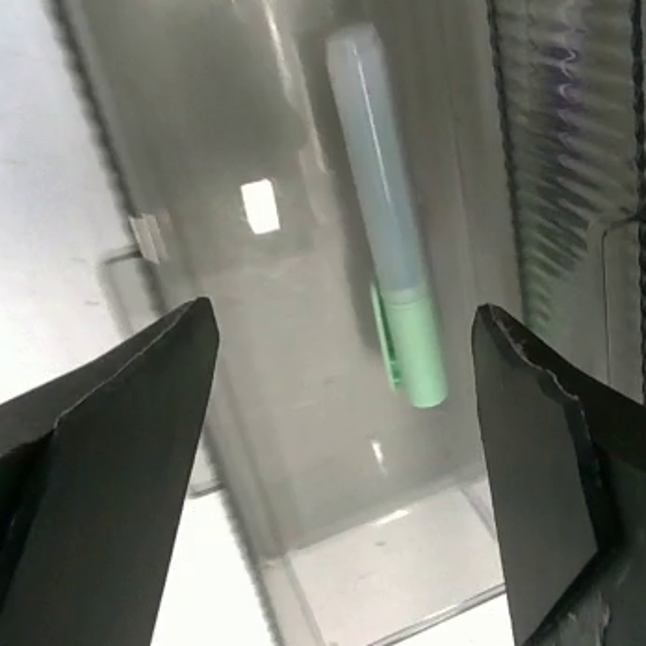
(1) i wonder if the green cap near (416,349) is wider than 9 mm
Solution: yep
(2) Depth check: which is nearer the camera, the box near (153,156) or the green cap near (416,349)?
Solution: box
